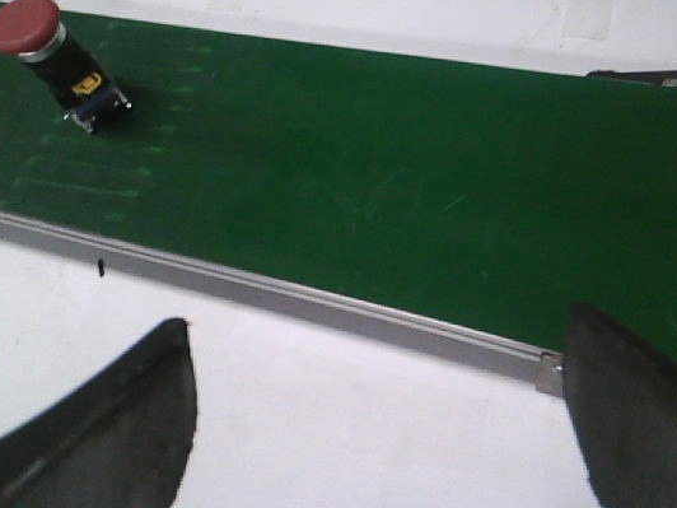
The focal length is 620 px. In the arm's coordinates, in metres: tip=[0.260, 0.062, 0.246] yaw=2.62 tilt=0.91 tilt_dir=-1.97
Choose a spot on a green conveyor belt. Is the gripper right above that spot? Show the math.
Green conveyor belt: at (468, 195)
Spot straight below the gripper: (463, 492)
Gap right in the picture ≈ 0.017 m
Gap up in the picture ≈ 0.124 m
Picture right, in the arm's axes = (cos(yaw), sin(yaw)) = (cos(2.62), sin(2.62)) = (-0.867, 0.498)
Picture up, in the arm's axes = (-sin(yaw), cos(yaw)) = (-0.498, -0.867)
Move = gap right * picture right + gap up * picture up = 0.017 * (-0.867, 0.498) + 0.124 * (-0.498, -0.867) = (-0.076, -0.099) m
Goal = tip + move = (0.260, 0.062) + (-0.076, -0.099) = (0.184, -0.037) m
Distance to move = sqrt((-0.076)^2 + (-0.099)^2) = 0.125 m
Lined up (within 0.02 m)? 0.125 >= 0.02, so no
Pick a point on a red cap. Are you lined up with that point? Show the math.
Red cap: at (24, 24)
Spot straight below the gripper: (463, 492)
Gap right in the picture ≈ -0.198 m
Gap up in the picture ≈ 0.209 m
Picture right, in the arm's axes = (cos(yaw), sin(yaw)) = (cos(2.62), sin(2.62)) = (-0.867, 0.498)
Picture up, in the arm's axes = (-sin(yaw), cos(yaw)) = (-0.498, -0.867)
Move = gap right * picture right + gap up * picture up = -0.198 * (-0.867, 0.498) + 0.209 * (-0.498, -0.867) = (0.068, -0.280) m
Goal = tip + move = (0.260, 0.062) + (0.068, -0.280) = (0.328, -0.218) m
Distance to move = sqrt(0.068^2 + (-0.280)^2) = 0.288 m
Lined up (within 0.02 m)? 0.288 >= 0.02, so no
